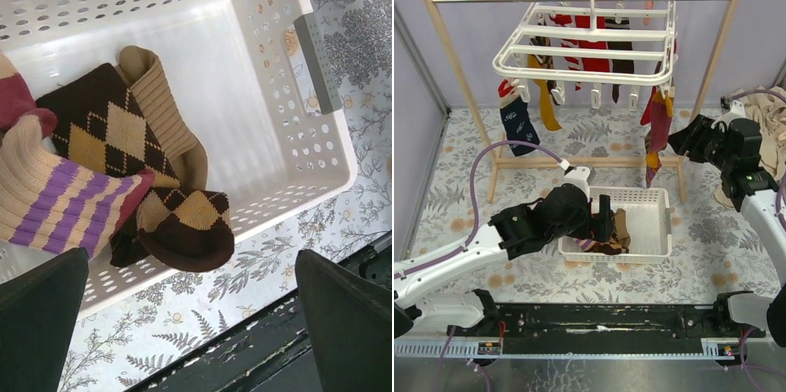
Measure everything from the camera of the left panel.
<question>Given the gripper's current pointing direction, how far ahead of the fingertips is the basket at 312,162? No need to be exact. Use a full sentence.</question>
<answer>Along where the gripper points, the separation between its tips and the basket at 312,162 is 7 in.</answer>
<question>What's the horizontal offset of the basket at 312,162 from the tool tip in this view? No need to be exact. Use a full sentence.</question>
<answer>Laterally, the basket at 312,162 lies away from the gripper tips by 4 in to the right.</answer>
